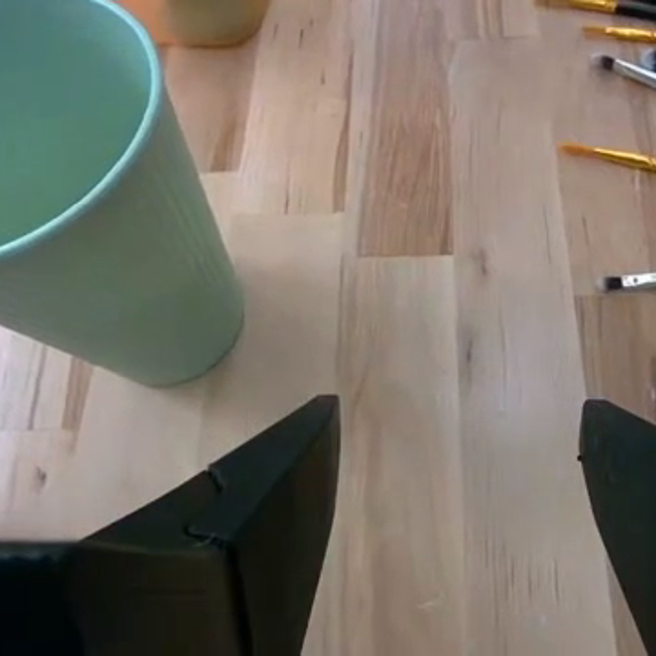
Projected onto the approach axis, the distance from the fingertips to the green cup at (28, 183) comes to 0.086 meters.
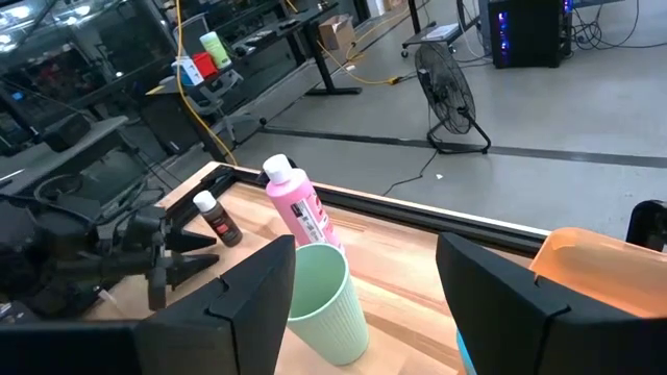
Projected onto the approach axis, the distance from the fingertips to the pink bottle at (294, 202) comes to 0.249 meters.
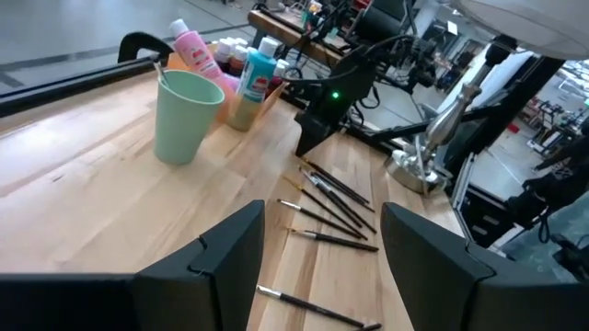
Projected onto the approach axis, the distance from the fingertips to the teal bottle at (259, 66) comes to 0.425 meters.
